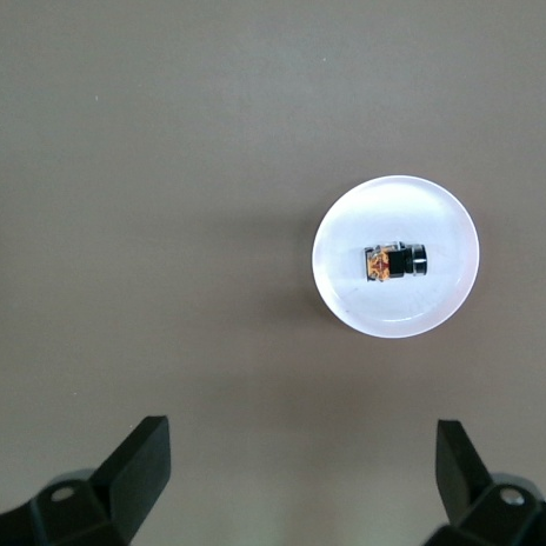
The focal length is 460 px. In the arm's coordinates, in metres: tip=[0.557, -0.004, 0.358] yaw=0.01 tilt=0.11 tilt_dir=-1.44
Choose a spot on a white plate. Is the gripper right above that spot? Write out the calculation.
White plate: pixel (406, 210)
Going straight down, the gripper lands at: (319, 249)
Offset right in the image: about 0.097 m
Offset up in the image: about 0.041 m
Image right, in the arm's axes = (cos(yaw), sin(yaw)) = (cos(0.01), sin(0.01)) = (1.000, 0.010)
Image up, in the arm's axes = (-sin(yaw), cos(yaw)) = (-0.010, 1.000)
Move = offset right * image right + offset up * image up = 0.097 * (1.000, 0.010) + 0.041 * (-0.010, 1.000) = (0.097, 0.042) m
Target = tip + move = (0.557, -0.004) + (0.097, 0.042) = (0.654, 0.038) m
Length of the move = sqrt(0.097^2 + 0.042^2) = 0.106 m
Lined up (within 0.02 m)? 0.106 >= 0.02, so no
